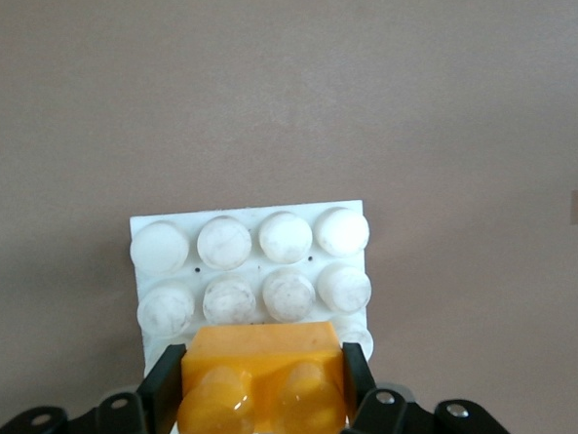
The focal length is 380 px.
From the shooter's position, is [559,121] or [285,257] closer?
[285,257]

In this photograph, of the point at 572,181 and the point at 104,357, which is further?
the point at 572,181

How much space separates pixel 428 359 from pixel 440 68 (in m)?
0.180

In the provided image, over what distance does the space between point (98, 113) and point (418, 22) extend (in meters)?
0.185

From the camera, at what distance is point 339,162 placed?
217mm

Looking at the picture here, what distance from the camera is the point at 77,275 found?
0.198 meters

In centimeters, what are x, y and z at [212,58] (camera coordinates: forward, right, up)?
(19.9, -4.0, 8.4)

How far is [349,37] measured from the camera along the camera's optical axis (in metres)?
0.211

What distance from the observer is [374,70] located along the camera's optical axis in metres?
0.216

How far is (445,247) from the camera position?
234 mm

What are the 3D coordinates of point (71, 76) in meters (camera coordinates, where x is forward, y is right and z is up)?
(0.188, -0.109, 0.071)

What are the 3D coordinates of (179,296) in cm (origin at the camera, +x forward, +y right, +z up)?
(18.8, -5.4, -4.0)

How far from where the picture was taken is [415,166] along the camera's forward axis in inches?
8.89

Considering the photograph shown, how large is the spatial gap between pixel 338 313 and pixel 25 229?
16.9cm

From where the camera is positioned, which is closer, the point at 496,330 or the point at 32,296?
the point at 32,296

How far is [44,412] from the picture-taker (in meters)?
0.106

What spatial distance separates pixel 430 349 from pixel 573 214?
5.19 inches

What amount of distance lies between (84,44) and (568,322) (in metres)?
0.341

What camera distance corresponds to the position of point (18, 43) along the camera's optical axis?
18.3 cm

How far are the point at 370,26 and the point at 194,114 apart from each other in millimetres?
111

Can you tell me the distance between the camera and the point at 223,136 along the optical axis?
0.205 metres
